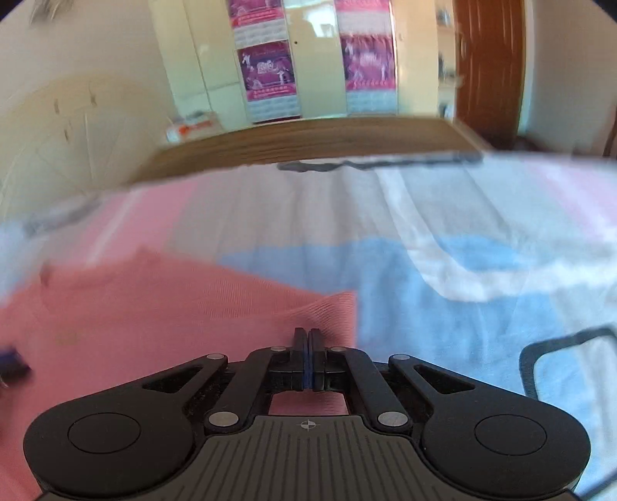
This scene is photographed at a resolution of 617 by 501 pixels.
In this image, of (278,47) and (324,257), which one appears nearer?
(324,257)

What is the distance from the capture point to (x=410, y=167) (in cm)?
27.3

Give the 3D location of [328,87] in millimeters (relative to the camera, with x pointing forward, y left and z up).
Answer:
(1809, -143, 1309)

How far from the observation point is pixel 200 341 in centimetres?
15.8

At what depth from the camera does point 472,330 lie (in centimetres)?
14.0

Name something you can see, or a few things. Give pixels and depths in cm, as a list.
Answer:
- pink sweater (174, 316): 17.4 cm

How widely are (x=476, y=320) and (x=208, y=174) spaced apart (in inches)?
12.82

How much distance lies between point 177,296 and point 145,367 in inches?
2.21

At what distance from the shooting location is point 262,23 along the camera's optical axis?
4.765 ft

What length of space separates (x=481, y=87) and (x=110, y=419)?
3.087m

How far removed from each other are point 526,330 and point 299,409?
0.447 feet

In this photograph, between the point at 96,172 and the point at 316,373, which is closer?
the point at 316,373

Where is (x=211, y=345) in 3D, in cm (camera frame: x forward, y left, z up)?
(15.4, 5.6, -4.5)

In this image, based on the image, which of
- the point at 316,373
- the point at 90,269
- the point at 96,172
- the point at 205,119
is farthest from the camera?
the point at 205,119

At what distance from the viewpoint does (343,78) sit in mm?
1757

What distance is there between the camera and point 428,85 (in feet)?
5.692

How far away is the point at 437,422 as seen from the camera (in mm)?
52

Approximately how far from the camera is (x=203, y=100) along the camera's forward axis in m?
1.853
